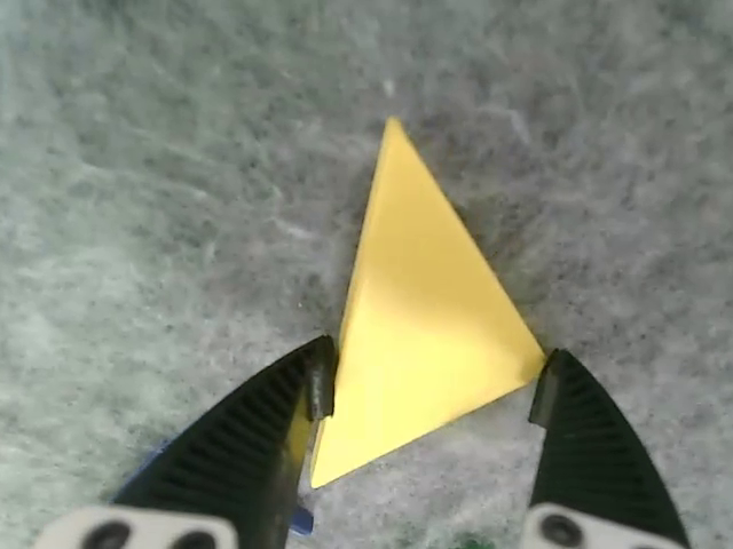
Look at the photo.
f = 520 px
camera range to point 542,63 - 92 mm
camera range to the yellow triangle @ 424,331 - 112 mm
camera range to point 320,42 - 92 mm
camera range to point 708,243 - 107 mm
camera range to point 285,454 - 92 mm
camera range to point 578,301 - 116 mm
